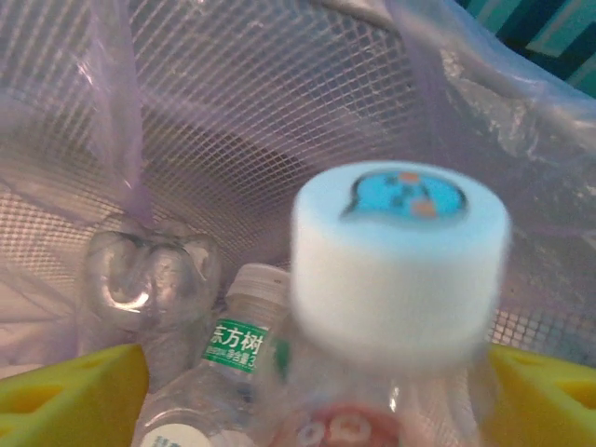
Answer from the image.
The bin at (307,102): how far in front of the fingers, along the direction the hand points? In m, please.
0.053

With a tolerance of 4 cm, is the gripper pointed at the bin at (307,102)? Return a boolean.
False

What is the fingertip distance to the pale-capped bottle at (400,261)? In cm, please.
3.9

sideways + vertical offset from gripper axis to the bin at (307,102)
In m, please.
right: 0.001, up: 0.056

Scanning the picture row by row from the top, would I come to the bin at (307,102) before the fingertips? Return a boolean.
True

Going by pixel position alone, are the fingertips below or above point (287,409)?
Above

